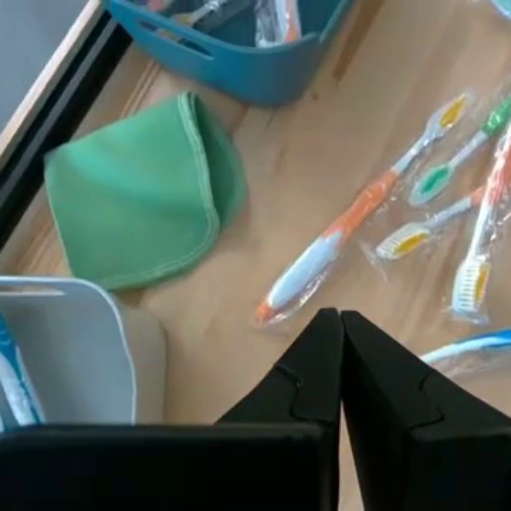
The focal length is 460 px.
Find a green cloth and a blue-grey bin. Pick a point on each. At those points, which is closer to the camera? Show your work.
Green cloth: at (145, 179), depth ~ 26.9 cm
Blue-grey bin: at (264, 75), depth ~ 24.2 cm
Depths: 24.2 < 26.9
Answer: blue-grey bin
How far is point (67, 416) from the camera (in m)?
0.25
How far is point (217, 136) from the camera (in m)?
0.29
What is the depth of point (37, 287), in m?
0.23
